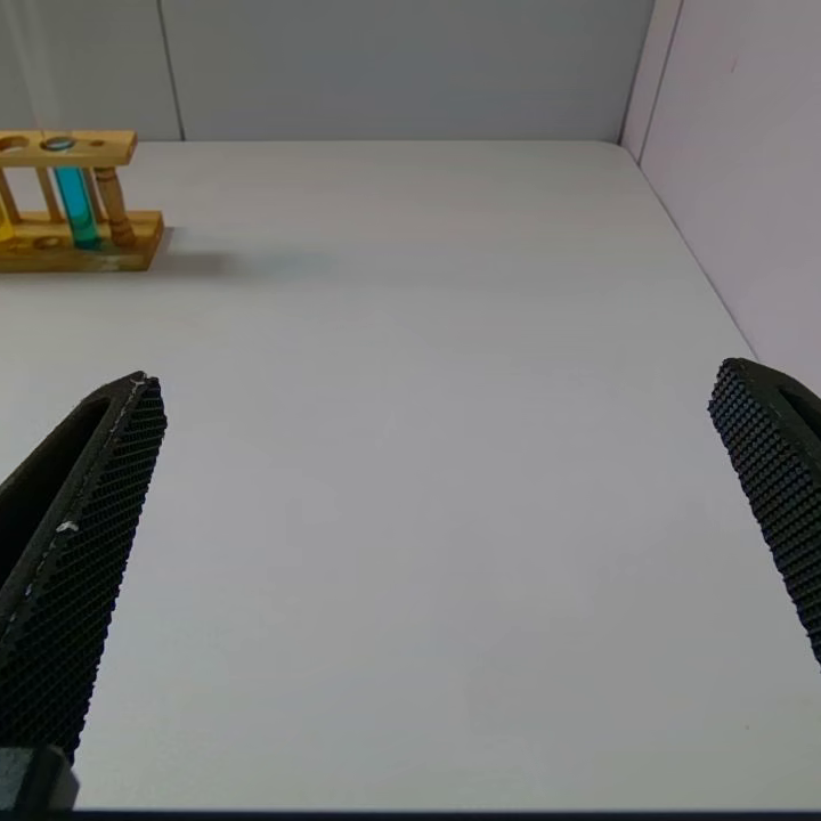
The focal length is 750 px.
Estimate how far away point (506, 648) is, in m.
0.295
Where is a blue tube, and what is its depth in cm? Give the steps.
Position in the image: (74, 206)
Endpoints: (67, 167), (88, 248)
Apparent size = √((88 - 67)² + (248 - 167)²) = 84 px
True size ≈ 5.6 cm
Depth = focal length · true size / apparent size = 750 · 5.6 / 84 = 50.0 cm
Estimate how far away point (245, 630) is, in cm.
28.9
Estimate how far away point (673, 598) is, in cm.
32.2
